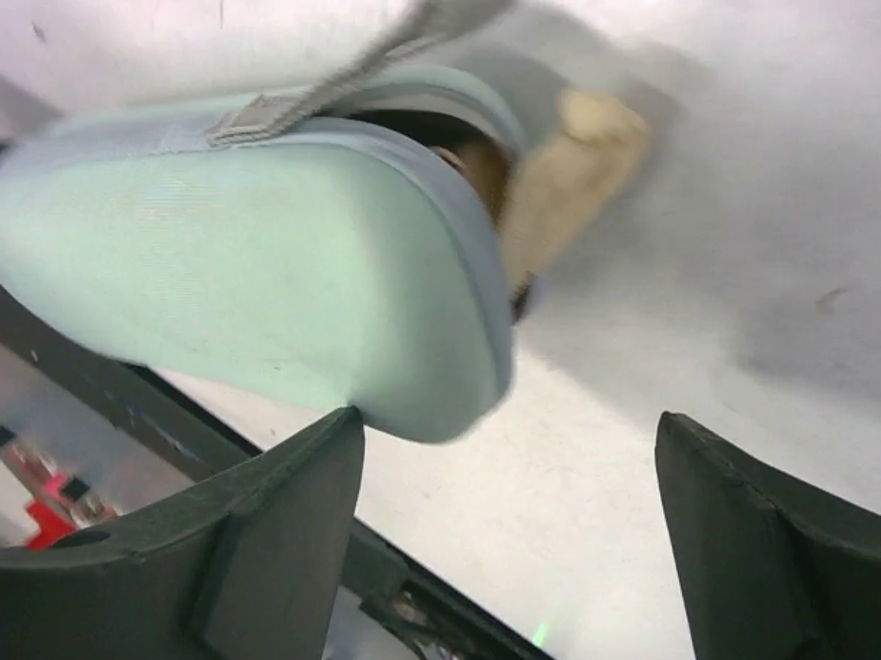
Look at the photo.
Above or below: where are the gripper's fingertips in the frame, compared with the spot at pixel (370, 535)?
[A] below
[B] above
[B] above
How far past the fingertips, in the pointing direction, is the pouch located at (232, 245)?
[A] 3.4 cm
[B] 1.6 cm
[B] 1.6 cm
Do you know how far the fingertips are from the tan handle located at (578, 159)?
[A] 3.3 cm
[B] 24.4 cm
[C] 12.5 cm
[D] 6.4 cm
[D] 6.4 cm
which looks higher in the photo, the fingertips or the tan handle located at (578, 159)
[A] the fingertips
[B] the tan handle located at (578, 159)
[B] the tan handle located at (578, 159)
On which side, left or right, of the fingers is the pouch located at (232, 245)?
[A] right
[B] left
[B] left
